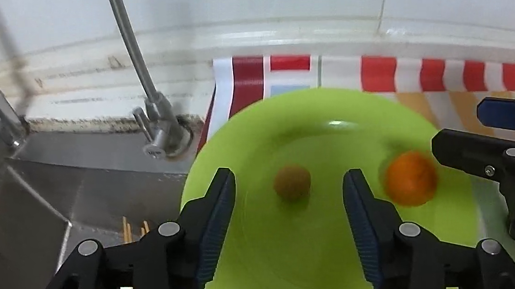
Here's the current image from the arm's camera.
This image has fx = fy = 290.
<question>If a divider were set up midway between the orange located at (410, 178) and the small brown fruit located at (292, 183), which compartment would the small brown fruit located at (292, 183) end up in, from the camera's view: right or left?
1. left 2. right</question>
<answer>1. left</answer>
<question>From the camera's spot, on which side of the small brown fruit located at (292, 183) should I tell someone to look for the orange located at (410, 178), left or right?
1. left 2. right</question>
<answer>2. right</answer>
